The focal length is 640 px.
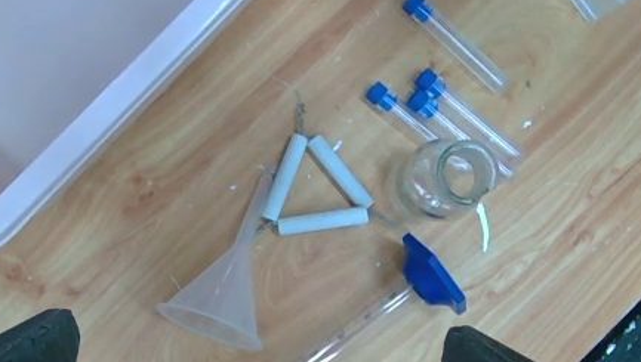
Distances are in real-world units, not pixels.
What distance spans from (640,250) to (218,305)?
0.924 feet

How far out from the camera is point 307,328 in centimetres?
39.3

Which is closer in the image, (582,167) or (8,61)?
(8,61)

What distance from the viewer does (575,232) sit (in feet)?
1.415

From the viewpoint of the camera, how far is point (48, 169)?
9.20 inches

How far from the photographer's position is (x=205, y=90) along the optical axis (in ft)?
1.302

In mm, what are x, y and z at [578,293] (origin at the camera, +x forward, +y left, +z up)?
(427, -167, -74)

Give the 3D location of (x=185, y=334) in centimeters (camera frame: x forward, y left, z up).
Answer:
(37.9, 8.3, -9.4)

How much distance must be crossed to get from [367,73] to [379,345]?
0.563 feet

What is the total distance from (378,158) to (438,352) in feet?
0.423

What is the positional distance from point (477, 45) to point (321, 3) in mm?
104

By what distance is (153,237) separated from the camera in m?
0.382

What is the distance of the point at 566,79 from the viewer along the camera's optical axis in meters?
0.441

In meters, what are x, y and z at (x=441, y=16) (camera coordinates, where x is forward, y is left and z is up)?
(0.429, -0.076, 0.103)

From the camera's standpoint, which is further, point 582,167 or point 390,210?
point 582,167

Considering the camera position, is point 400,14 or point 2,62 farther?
point 400,14

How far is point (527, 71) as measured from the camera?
1.432 feet

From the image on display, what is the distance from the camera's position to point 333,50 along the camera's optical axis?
0.414 metres

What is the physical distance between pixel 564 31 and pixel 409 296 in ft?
0.661

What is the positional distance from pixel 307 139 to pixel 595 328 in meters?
0.226

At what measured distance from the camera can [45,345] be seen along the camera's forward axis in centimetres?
12.1
